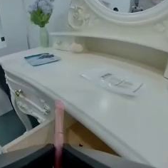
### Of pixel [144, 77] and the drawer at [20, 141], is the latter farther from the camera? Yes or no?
No

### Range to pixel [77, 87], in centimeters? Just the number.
23.1

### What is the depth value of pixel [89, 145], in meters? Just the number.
0.248

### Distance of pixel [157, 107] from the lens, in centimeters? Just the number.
18.9

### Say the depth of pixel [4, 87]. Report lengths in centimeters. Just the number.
60.1

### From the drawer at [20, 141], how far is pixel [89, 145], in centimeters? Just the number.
16.5

